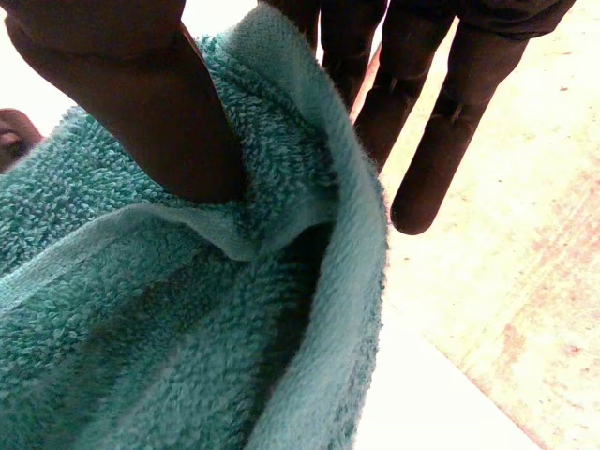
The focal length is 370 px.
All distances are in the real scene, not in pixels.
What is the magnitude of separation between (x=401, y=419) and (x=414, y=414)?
0.090 feet

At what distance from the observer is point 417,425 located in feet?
1.60

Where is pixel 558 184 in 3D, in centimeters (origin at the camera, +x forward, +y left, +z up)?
(58.4, -41.8, 6.0)

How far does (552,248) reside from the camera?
57.7cm

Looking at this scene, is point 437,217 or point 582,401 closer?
point 582,401

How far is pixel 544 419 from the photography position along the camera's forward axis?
1.821ft

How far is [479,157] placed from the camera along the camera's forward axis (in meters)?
0.68

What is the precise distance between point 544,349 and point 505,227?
0.20 meters

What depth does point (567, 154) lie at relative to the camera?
58.1 cm

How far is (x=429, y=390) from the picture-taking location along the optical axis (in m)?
0.56

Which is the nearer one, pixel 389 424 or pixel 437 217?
pixel 389 424

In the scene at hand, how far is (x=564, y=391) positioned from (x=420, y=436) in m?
0.25

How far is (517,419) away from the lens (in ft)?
1.91

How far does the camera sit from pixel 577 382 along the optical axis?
20.94 inches

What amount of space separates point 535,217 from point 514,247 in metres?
0.06

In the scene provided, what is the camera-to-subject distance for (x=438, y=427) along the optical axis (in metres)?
0.50

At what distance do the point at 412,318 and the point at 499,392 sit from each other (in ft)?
0.62

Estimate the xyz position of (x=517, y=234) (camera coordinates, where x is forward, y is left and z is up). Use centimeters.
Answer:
(61.7, -37.1, -2.2)

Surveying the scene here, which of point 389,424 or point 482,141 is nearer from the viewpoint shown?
point 389,424

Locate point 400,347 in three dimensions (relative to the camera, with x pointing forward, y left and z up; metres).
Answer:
(0.627, -0.177, -0.214)

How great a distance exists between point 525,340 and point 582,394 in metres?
0.09
